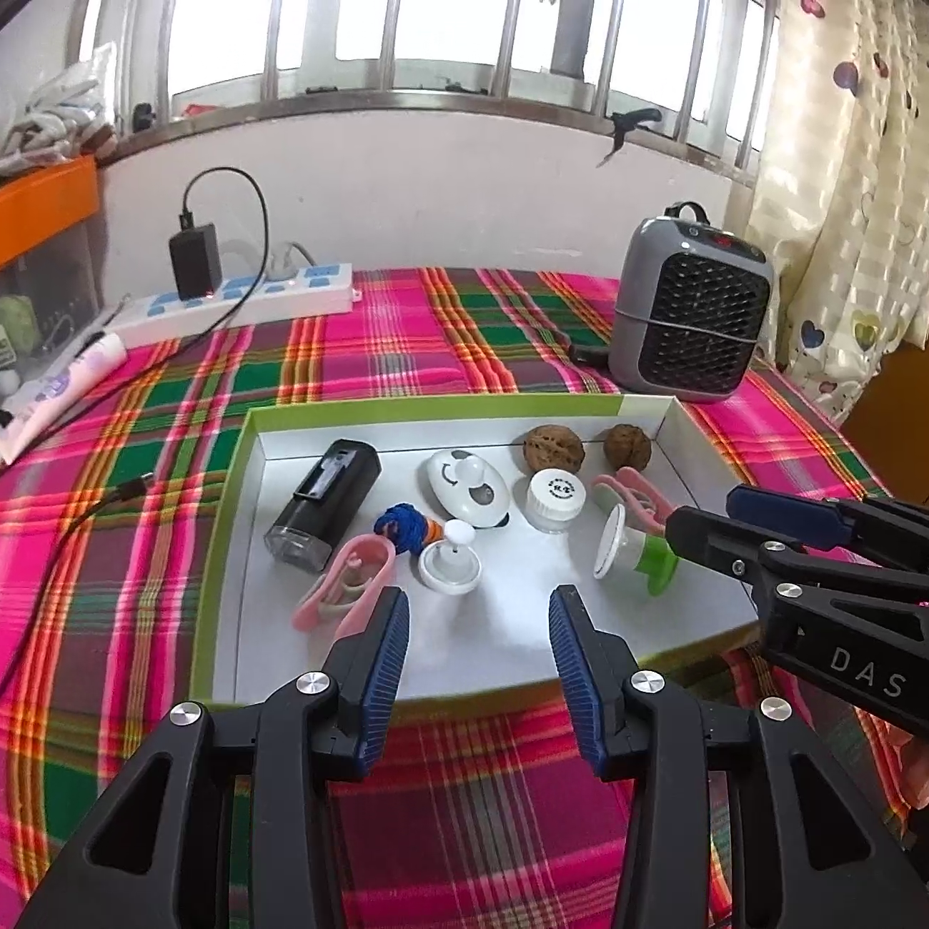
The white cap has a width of 26 mm.
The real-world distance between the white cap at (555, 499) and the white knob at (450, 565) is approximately 56 mm.
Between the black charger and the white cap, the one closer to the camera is the white cap.
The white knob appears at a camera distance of 176 mm.
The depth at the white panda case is 191 mm.
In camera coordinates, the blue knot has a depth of 174 mm.
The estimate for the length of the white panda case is 44 mm.
